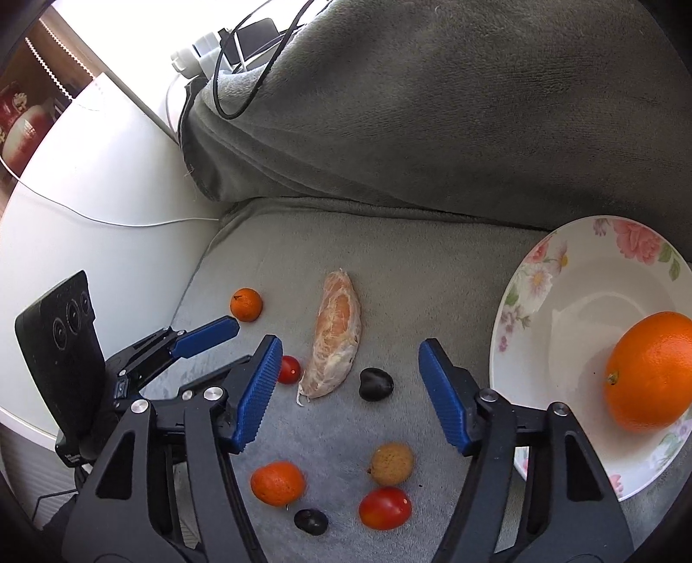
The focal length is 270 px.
How far from the camera would you say pixel (516, 244) is?
approximately 17.5 cm
37 cm: is the dark plum seen at (375, 383) farther than that from the camera? Reply YES or NO.
NO
What is the direct line distance between the lychee seen at (392, 464) and the floral plate seen at (562, 303)?
approximately 14.4 cm
what is distance between the dark plum seen at (375, 383) and pixel (491, 256)
approximately 12.7 cm
Checking: how far is pixel (524, 254) from pixel (492, 303)?
approximately 4.7 cm
which one closer to camera, pixel (423, 451) or pixel (491, 256)?
pixel (423, 451)
